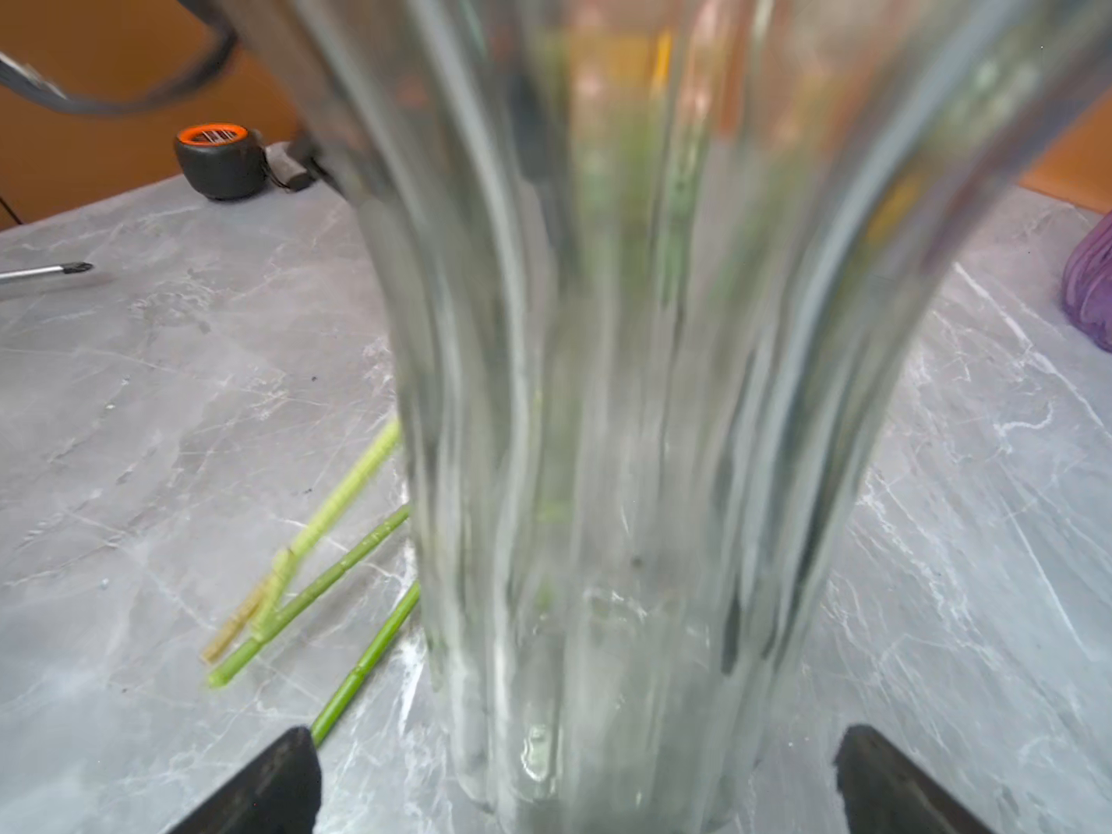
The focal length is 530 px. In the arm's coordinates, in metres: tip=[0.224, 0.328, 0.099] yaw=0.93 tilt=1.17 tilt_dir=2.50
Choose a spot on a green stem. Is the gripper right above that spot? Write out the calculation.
Green stem: at (343, 696)
Spot straight below the gripper: (575, 827)
Offset right in the image ≈ -0.083 m
Offset up in the image ≈ 0.037 m
Image right, in the arm's axes = (cos(yaw), sin(yaw)) = (cos(0.93), sin(0.93)) = (0.598, 0.802)
Image up, in the arm's axes = (-sin(yaw), cos(yaw)) = (-0.802, 0.598)
Move = offset right × image right + offset up × image up = -0.083 × (0.598, 0.802) + 0.037 × (-0.802, 0.598) = (-0.079, -0.044) m
Target = tip + move = (0.224, 0.328) + (-0.079, -0.044) = (0.145, 0.284) m
Length of the move = √((-0.079)² + (-0.044)²) = 0.090 m
Lined up (within 0.02 m)? 0.090 ≥ 0.02, so no
